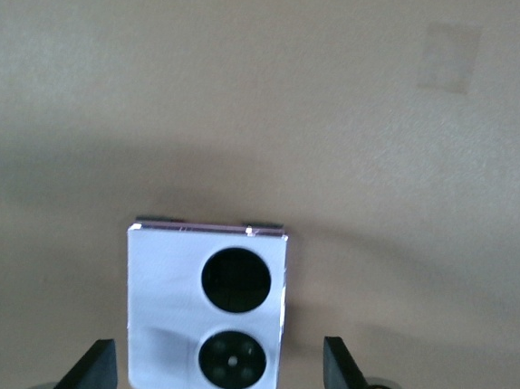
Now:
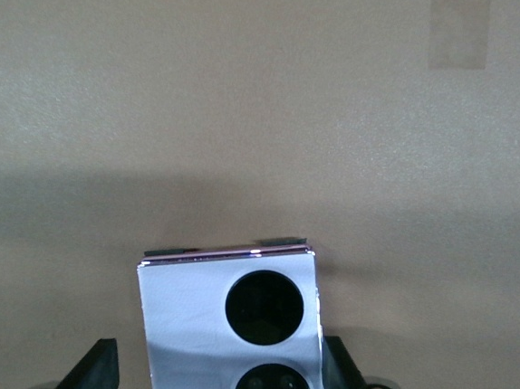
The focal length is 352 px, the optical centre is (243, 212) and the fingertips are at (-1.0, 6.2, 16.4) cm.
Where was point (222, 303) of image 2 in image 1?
[199, 271]
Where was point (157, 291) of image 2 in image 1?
[142, 253]
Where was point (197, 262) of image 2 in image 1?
[181, 232]
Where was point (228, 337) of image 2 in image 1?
[200, 302]
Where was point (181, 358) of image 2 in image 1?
[157, 314]
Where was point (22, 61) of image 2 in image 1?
[46, 26]
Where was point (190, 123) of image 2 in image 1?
[193, 105]
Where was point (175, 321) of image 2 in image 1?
[155, 281]
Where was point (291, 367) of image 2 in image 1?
[252, 336]
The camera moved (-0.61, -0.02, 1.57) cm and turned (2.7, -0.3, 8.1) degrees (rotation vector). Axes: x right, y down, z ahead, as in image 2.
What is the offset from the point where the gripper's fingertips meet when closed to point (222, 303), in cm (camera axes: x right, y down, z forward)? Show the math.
In image 1: (199, 271)
Lens distortion: small
Corrected for the turn = (199, 271) rotated by (-2.7, 0.3, -8.1) degrees = (210, 294)
Shift in x = 210 - 222 = -12 px
Pixels from centre = 210 - 243 = -33 px
Depth = (focal length * move right - pixels from centre * move ahead) / shift = (352 * (-0.61) - (-33) * 1.57) / (-12) = (-214.72 - (-51.81)) / (-12) = -162.91 / (-12) = 13.6 cm
Right of the camera = (x - centre x) * depth / focal length = (222 - 243) * 13.6 / 352 = -0.8 cm
Down from the camera = (y - centre y) * depth / focal length = (303 - 212) * 13.6 / 352 = 3.5 cm
From the fingertips = (right, down, depth) - fingertips = (-0.8, 3.5, 13.6) - (-1.0, 6.2, 16.4) = (0.2, -2.7, -2.8) cm
Between the fingers? no
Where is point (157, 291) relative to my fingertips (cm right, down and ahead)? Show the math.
In image 1: (142, 253)
Lens distortion: small
Corrected for the turn = (142, 253) rotated by (-2.7, 0.3, -8.1) degrees = (151, 284)
Shift in y = 284 - 291 = -7 px, too small to triangulate
Depth by eye ≈ 14.6 cm
Right of the camera = (x - centre x) * depth / focal length = (157 - 243) * 14.6 / 352 = -3.6 cm
Down from the camera = (y - centre y) * depth / focal length = (291 - 212) * 14.6 / 352 = 3.3 cm
From the fingertips = (right, down, depth) - fingertips = (-3.6, 3.3, 14.6) - (-1.0, 6.2, 16.4) = (-2.6, -2.9, -1.8) cm
Between the fingers? no
